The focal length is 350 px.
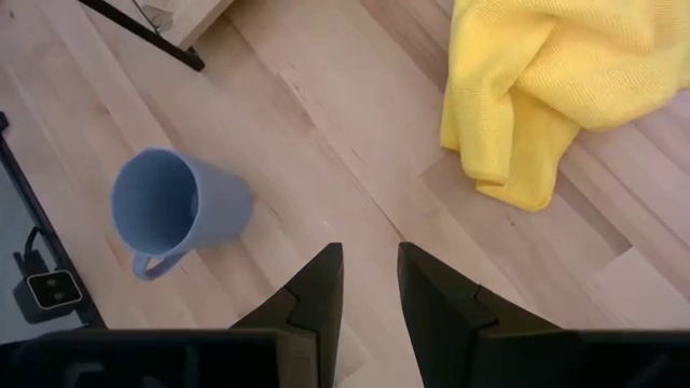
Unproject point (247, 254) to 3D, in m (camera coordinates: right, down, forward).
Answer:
(-0.097, 0.060, 0.358)

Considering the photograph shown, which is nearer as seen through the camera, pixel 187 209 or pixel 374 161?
pixel 374 161

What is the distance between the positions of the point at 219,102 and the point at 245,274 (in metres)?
0.187

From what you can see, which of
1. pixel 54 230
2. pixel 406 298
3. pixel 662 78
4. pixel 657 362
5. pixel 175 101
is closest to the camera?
pixel 657 362

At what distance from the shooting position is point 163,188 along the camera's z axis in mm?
323

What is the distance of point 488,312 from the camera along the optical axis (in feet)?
0.210

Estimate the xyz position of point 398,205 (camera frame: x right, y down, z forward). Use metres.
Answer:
(0.052, 0.008, 0.324)

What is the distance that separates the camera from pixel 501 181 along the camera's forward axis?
0.257m

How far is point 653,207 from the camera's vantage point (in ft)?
0.902

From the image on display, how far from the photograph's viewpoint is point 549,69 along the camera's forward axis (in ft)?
0.876

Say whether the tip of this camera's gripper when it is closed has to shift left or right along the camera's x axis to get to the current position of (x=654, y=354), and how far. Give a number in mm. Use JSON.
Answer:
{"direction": "right", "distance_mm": 22}

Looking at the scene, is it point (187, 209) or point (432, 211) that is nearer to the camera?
point (432, 211)

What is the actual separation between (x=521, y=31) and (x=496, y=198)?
0.135 m

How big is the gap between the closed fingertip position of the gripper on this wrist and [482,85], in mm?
204

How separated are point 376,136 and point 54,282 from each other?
38.9 cm

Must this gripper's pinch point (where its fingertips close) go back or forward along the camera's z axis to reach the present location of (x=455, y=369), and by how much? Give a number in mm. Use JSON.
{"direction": "back", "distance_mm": 42}

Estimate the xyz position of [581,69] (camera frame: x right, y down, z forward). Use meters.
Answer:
(0.182, -0.097, 0.261)

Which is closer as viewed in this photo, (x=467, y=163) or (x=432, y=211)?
(x=467, y=163)

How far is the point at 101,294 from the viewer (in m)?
0.400

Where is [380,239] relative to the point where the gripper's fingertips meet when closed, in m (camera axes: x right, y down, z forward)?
(0.025, 0.022, 0.217)

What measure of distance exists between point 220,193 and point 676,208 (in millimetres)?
367

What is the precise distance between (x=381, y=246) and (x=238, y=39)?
0.270 m

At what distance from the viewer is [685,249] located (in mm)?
269

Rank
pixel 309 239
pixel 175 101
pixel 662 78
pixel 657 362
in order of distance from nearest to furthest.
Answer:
pixel 657 362
pixel 662 78
pixel 309 239
pixel 175 101

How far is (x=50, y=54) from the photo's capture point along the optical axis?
451 mm

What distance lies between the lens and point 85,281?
408mm

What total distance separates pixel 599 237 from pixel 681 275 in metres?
0.061
